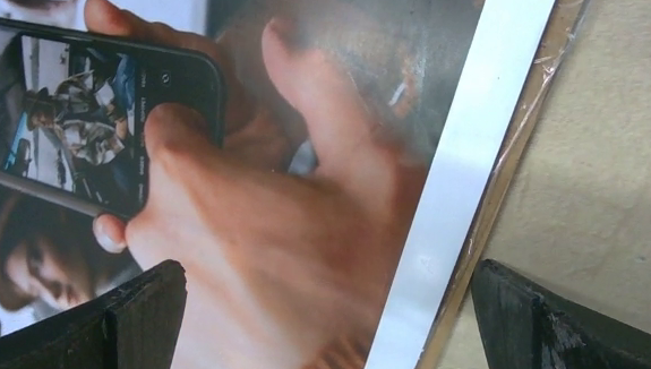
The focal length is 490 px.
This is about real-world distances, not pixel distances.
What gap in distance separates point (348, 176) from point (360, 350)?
0.061 m

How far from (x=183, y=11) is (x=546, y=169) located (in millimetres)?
123

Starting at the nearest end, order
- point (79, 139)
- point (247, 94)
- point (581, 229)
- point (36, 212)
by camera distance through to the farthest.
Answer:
point (581, 229)
point (247, 94)
point (79, 139)
point (36, 212)

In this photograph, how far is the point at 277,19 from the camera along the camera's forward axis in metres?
0.153

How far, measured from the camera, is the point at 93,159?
19.4 cm

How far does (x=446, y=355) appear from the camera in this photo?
15.7 cm

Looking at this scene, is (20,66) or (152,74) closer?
(152,74)

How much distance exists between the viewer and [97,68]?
185mm

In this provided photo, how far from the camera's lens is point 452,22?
5.26 inches

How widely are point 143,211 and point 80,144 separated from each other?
0.125 feet

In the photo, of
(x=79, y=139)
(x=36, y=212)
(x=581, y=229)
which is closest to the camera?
(x=581, y=229)

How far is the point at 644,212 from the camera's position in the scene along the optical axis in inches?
5.05

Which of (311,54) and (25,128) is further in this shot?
(25,128)

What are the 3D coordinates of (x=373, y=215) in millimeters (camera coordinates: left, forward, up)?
(-15, 154, -10)

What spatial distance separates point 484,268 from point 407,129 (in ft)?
0.151

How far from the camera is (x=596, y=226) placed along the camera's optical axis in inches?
5.24

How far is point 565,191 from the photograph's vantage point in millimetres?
134

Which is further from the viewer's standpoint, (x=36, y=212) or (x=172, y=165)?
(x=36, y=212)

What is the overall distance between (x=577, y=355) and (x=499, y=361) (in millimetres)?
42

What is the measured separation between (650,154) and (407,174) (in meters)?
0.064

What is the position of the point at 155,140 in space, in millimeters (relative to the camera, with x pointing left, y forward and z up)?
(61, 179, 15)

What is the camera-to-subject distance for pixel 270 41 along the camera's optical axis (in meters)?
0.156

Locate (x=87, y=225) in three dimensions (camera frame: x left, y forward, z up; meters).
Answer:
(0.098, 0.203, -0.017)
